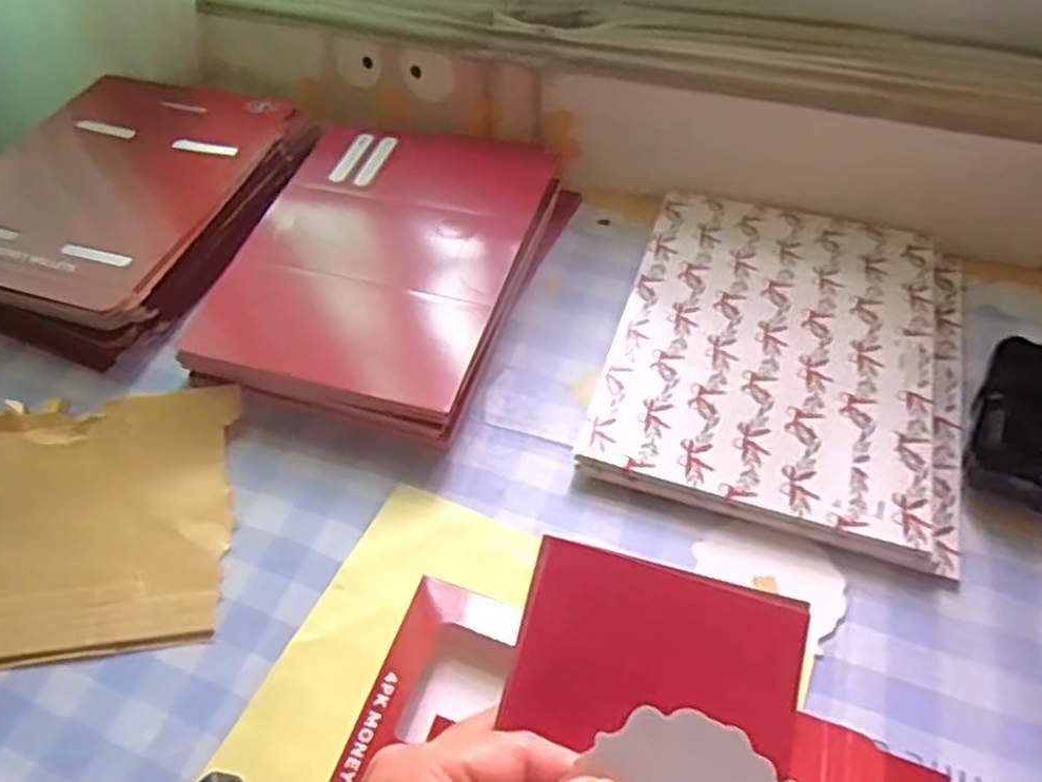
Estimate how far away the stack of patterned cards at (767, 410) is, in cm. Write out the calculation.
Endpoints: (575, 441), (960, 552)
True size ≈ 24.3 cm
Apparent size = √((960 - 575)² + (552 - 441)²) = 401 px
Focal length ≈ 800 px
Distance from the camera = focal length × true size / apparent size = 800 × 24.3 / 401 = 48.5 cm
